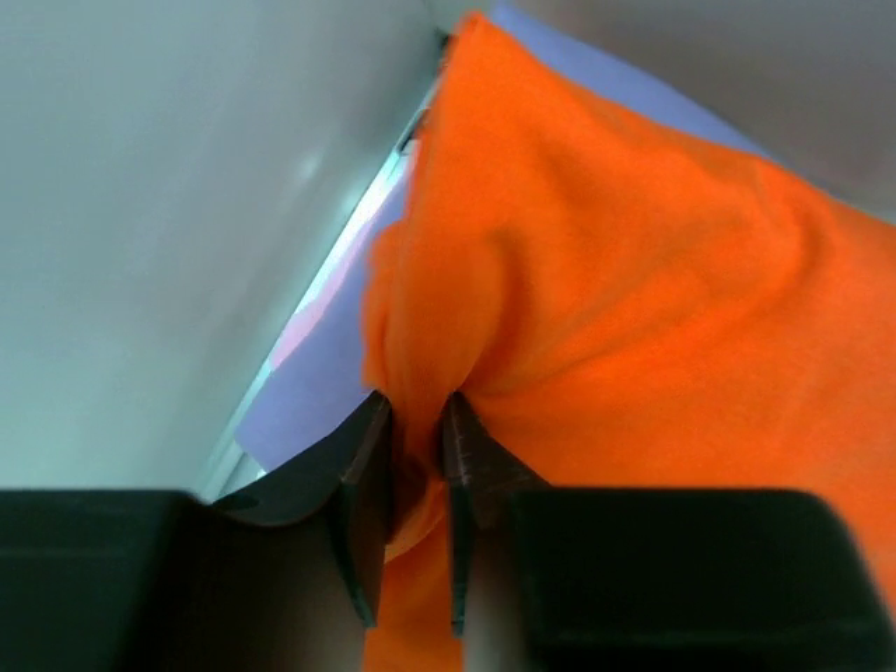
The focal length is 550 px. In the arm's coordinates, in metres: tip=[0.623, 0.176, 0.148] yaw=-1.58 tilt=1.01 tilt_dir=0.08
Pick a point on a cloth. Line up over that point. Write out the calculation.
Cloth: at (654, 311)
Going straight down, the gripper lands at: (417, 403)
Gap right in the image ≈ 0.071 m
Gap up in the image ≈ 0.029 m
Image right, in the arm's axes = (cos(yaw), sin(yaw)) = (cos(-1.58), sin(-1.58)) = (-0.009, -1.000)
Image up, in the arm's axes = (-sin(yaw), cos(yaw)) = (1.000, -0.009)
Move = gap right × image right + gap up × image up = 0.071 × (-0.009, -1.000) + 0.029 × (1.000, -0.009) = (0.028, -0.071) m
Goal = tip + move = (0.623, 0.176) + (0.028, -0.071) = (0.651, 0.105) m
Length of the move = √(0.028² + (-0.071)²) = 0.076 m
Lined up before moving (within 0.02 m)? 0.076 ≥ 0.02, so no
